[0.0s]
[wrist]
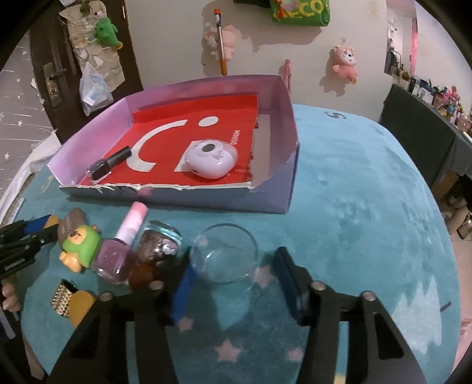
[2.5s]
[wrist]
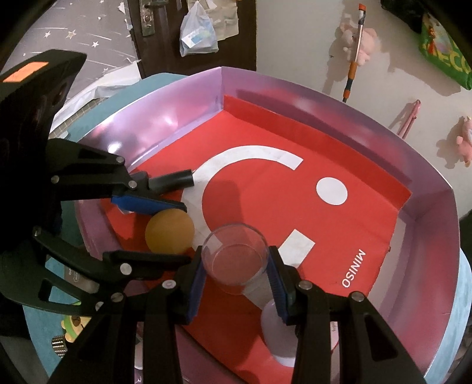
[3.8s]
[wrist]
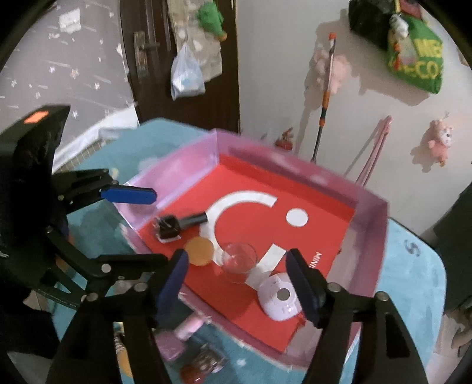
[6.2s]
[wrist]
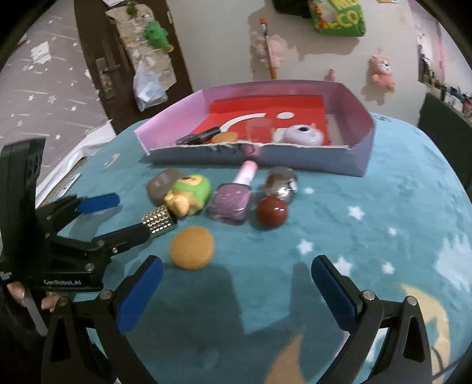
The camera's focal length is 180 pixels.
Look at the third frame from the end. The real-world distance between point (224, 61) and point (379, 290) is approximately one hundred twenty centimetres.
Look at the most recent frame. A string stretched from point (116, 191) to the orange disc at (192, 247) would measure twenty-one centimetres.
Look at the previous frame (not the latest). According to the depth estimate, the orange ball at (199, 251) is twenty-one centimetres from the camera.
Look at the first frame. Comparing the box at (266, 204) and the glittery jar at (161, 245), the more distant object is the box.
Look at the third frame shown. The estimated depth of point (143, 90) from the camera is sixty-seven centimetres.
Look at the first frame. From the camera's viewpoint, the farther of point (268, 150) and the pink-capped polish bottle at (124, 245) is point (268, 150).
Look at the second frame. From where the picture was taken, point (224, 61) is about eighty-three centimetres away.
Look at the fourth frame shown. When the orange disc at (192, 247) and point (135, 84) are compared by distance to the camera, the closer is the orange disc at (192, 247).
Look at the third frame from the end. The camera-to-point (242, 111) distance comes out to twenty-one centimetres.
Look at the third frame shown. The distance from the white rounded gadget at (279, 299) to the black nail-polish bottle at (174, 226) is sixteen centimetres.
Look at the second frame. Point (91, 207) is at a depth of thirteen centimetres.
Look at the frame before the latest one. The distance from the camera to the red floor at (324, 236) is twenty-three centimetres.
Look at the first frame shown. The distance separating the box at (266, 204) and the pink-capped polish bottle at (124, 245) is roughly twelve centimetres.
